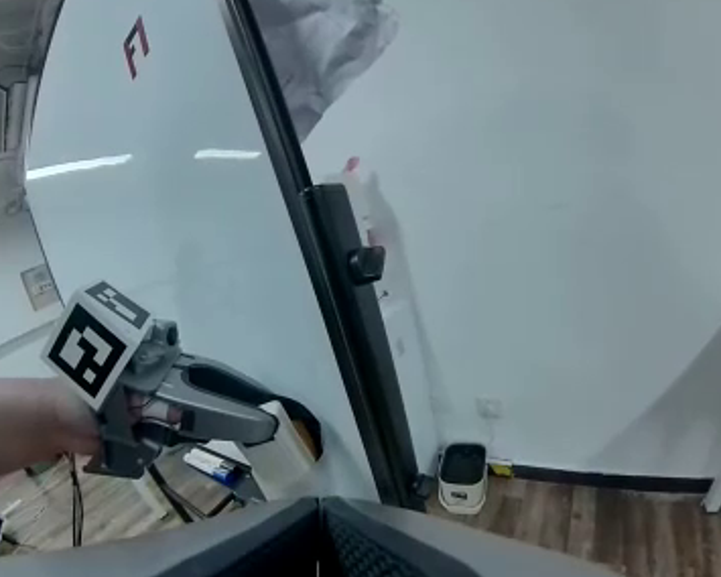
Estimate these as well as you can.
Say the depth of the spot at <395, 147>.
A) 79.6 inches
B) 41.9 inches
B)
Give me the range from the camera to the eraser at pixel <283, 429>.
A) 6.6 inches
B) 3.3 inches
C) 9.4 inches
D) 4.6 inches
C)
In terms of depth, which comes first from the camera: the spot at <80, 141> or the spot at <455, 86>?
A) the spot at <80, 141>
B) the spot at <455, 86>
A)
